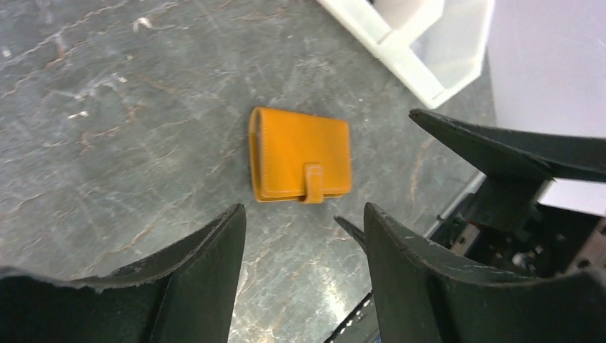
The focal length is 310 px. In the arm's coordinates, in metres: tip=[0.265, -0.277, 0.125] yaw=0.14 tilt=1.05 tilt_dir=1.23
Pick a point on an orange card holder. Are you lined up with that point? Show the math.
Orange card holder: at (297, 141)
Going straight down, the gripper lands at: (210, 196)
Error right in the picture ≈ 0.067 m
Error up in the picture ≈ 0.045 m
Picture right, in the arm's axes = (cos(yaw), sin(yaw)) = (cos(0.14), sin(0.14)) = (0.990, 0.140)
Picture up, in the arm's axes = (-sin(yaw), cos(yaw)) = (-0.140, 0.990)
Move = error right × picture right + error up × picture up = 0.067 × (0.990, 0.140) + 0.045 × (-0.140, 0.990) = (0.060, 0.054) m
Target = tip + move = (0.265, -0.277) + (0.060, 0.054) = (0.325, -0.223) m
Length of the move = √(0.060² + 0.054²) = 0.081 m
Lined up (within 0.02 m)? 0.081 ≥ 0.02, so no
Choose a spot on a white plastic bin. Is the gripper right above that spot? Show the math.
White plastic bin: at (442, 31)
Going straight down, the gripper lands at: (210, 196)
Error right in the picture ≈ 0.310 m
Error up in the picture ≈ 0.207 m
Picture right, in the arm's axes = (cos(yaw), sin(yaw)) = (cos(0.14), sin(0.14)) = (0.990, 0.140)
Picture up, in the arm's axes = (-sin(yaw), cos(yaw)) = (-0.140, 0.990)
Move = error right × picture right + error up × picture up = 0.310 × (0.990, 0.140) + 0.207 × (-0.140, 0.990) = (0.278, 0.248) m
Target = tip + move = (0.265, -0.277) + (0.278, 0.248) = (0.543, -0.029) m
Length of the move = √(0.278² + 0.248²) = 0.373 m
Lined up (within 0.02 m)? 0.373 ≥ 0.02, so no
